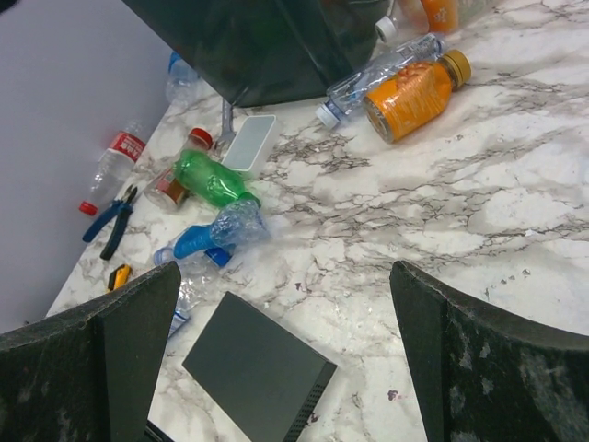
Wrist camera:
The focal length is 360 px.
If the camera image were mistakenly flipped horizontally, would the gold cap seen at [455, 57] appear to the right or left of the gripper?
Answer: left
From the camera's point of view, which way should the gripper move to get away from the orange bottle seen at [414, 97], left or right?
Answer: left
If one arm comes in from the left edge of the photo and another from the right, which arm is farther from the gold cap seen at [455, 57], left or right?
Answer: left
